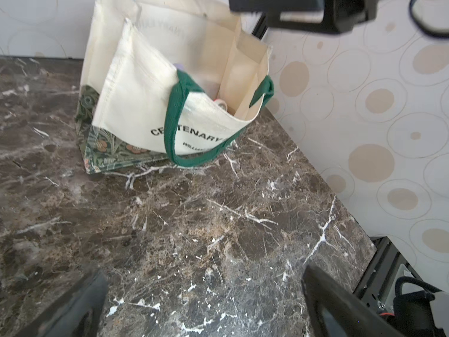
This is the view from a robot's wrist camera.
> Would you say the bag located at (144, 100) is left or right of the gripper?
My answer: left.
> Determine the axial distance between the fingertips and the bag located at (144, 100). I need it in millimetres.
Still 183 millimetres.
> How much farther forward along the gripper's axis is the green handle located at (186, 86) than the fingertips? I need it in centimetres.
The green handle located at (186, 86) is 15.7 centimetres ahead.
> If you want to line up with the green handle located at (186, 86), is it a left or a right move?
My answer: left.
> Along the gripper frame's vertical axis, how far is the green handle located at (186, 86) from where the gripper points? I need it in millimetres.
The up/down offset of the green handle located at (186, 86) from the tool axis, in the gripper's frame, is 64 millimetres up.
